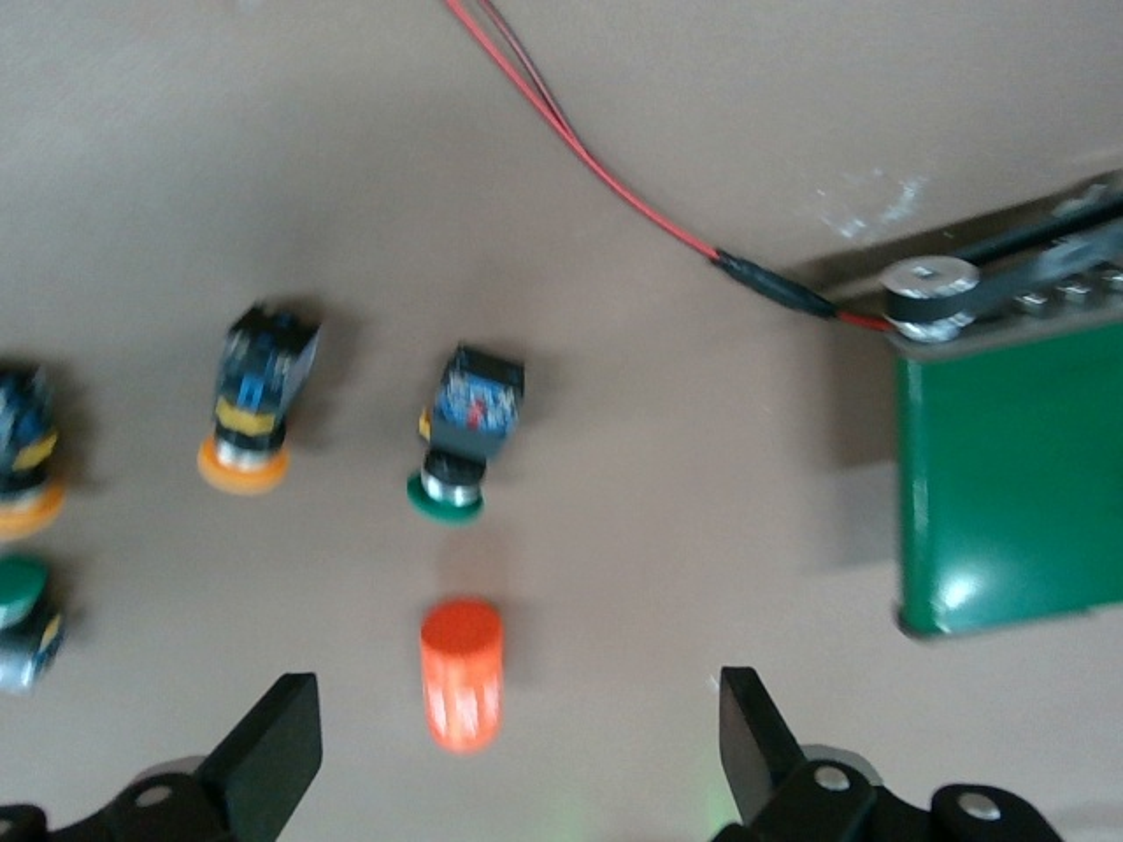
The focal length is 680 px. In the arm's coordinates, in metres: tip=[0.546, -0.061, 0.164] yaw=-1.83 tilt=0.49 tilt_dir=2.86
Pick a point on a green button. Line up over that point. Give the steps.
Green button: at (465, 437)
Going straight down, the gripper lands at: (545, 353)
Offset right in the picture ≈ -0.036 m
Offset up in the picture ≈ -0.026 m
Picture right, in the arm's axes = (cos(yaw), sin(yaw)) = (cos(-1.83), sin(-1.83)) = (-0.256, -0.967)
Picture up, in the arm's axes = (-sin(yaw), cos(yaw)) = (0.967, -0.256)
Move = offset right * picture right + offset up * picture up = -0.036 * (-0.256, -0.967) + (-0.026) * (0.967, -0.256) = (-0.016, 0.041) m
Target = tip + move = (0.546, -0.061) + (-0.016, 0.041) = (0.530, -0.020) m
Length of the move = sqrt((-0.016)^2 + 0.041^2) = 0.044 m
Lined up before the move (within 0.02 m)? 0.044 >= 0.02, so no
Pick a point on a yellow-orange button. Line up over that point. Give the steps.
Yellow-orange button: at (257, 409)
Going straight down, the gripper lands at: (545, 353)
Offset right in the picture ≈ -0.121 m
Offset up in the picture ≈ -0.005 m
Picture right, in the arm's axes = (cos(yaw), sin(yaw)) = (cos(-1.83), sin(-1.83)) = (-0.256, -0.967)
Picture up, in the arm's axes = (-sin(yaw), cos(yaw)) = (0.967, -0.256)
Move = offset right * picture right + offset up * picture up = -0.121 * (-0.256, -0.967) + (-0.005) * (0.967, -0.256) = (0.026, 0.118) m
Target = tip + move = (0.546, -0.061) + (0.026, 0.118) = (0.572, 0.057) m
Length of the move = sqrt(0.026^2 + 0.118^2) = 0.121 m
Lined up before the move (within 0.02 m)? 0.121 >= 0.02, so no
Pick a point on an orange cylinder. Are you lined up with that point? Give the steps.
Orange cylinder: at (460, 674)
Going straight down, the gripper lands at: (545, 353)
Offset right in the picture ≈ -0.050 m
Offset up in the picture ≈ -0.167 m
Picture right, in the arm's axes = (cos(yaw), sin(yaw)) = (cos(-1.83), sin(-1.83)) = (-0.256, -0.967)
Picture up, in the arm's axes = (-sin(yaw), cos(yaw)) = (0.967, -0.256)
Move = offset right * picture right + offset up * picture up = -0.050 * (-0.256, -0.967) + (-0.167) * (0.967, -0.256) = (-0.149, 0.091) m
Target = tip + move = (0.546, -0.061) + (-0.149, 0.091) = (0.397, 0.030) m
Length of the move = sqrt((-0.149)^2 + 0.091^2) = 0.175 m
Lined up (within 0.02 m)? 0.175 >= 0.02, so no
